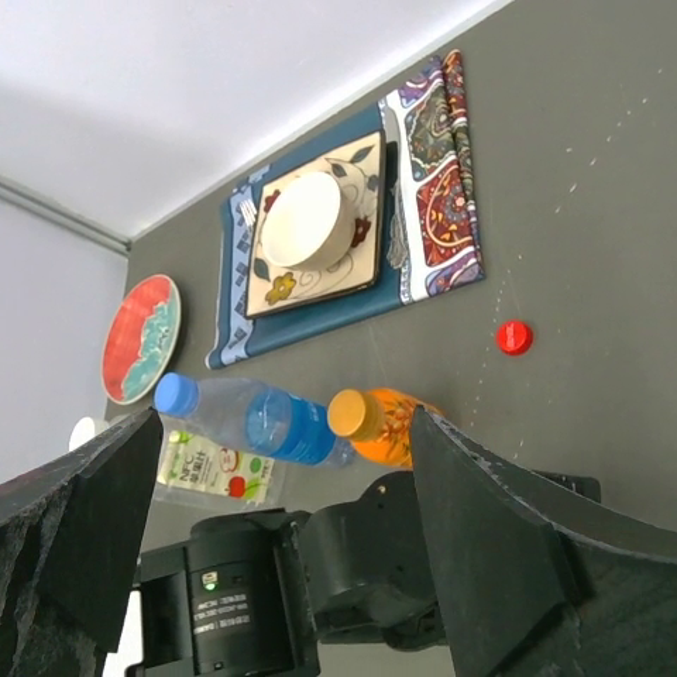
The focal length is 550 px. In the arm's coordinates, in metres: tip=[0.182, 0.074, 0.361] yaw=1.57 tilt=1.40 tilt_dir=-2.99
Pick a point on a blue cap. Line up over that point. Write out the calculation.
Blue cap: pixel (175, 391)
Spot straight below the gripper: (630, 540)
Offset right in the picture ≈ -0.241 m
Offset up in the picture ≈ 0.111 m
Picture right, in the arm's axes = (cos(yaw), sin(yaw)) = (cos(1.57), sin(1.57)) = (0.001, 1.000)
Picture up, in the arm's axes = (-sin(yaw), cos(yaw)) = (-1.000, 0.001)
Move = offset right * picture right + offset up * picture up = -0.241 * (0.001, 1.000) + 0.111 * (-1.000, 0.001) = (-0.111, -0.241) m
New position = tip + move = (0.182, 0.074) + (-0.111, -0.241) = (0.071, -0.167) m
Length of the move = sqrt((-0.111)^2 + (-0.241)^2) = 0.265 m
Lined up before moving (within 0.02 m)? 0.265 >= 0.02, so no
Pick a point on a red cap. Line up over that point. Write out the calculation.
Red cap: pixel (514, 337)
Spot straight below the gripper: (630, 540)
Offset right in the picture ≈ -0.047 m
Offset up in the picture ≈ 0.170 m
Picture right, in the arm's axes = (cos(yaw), sin(yaw)) = (cos(1.57), sin(1.57)) = (0.001, 1.000)
Picture up, in the arm's axes = (-sin(yaw), cos(yaw)) = (-1.000, 0.001)
Move = offset right * picture right + offset up * picture up = -0.047 * (0.001, 1.000) + 0.170 * (-1.000, 0.001) = (-0.170, -0.047) m
New position = tip + move = (0.182, 0.074) + (-0.170, -0.047) = (0.012, 0.027) m
Length of the move = sqrt((-0.170)^2 + (-0.047)^2) = 0.176 m
Lined up before moving (within 0.02 m)? 0.176 >= 0.02, so no
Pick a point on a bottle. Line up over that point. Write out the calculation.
Bottle: pixel (247, 415)
Spot straight below the gripper: (630, 540)
Offset right in the picture ≈ -0.232 m
Offset up in the picture ≈ 0.108 m
Picture right, in the arm's axes = (cos(yaw), sin(yaw)) = (cos(1.57), sin(1.57)) = (0.001, 1.000)
Picture up, in the arm's axes = (-sin(yaw), cos(yaw)) = (-1.000, 0.001)
Move = offset right * picture right + offset up * picture up = -0.232 * (0.001, 1.000) + 0.108 * (-1.000, 0.001) = (-0.108, -0.232) m
New position = tip + move = (0.182, 0.074) + (-0.108, -0.232) = (0.074, -0.158) m
Length of the move = sqrt((-0.108)^2 + (-0.232)^2) = 0.256 m
Lined up before moving (within 0.02 m)? 0.256 >= 0.02, so no
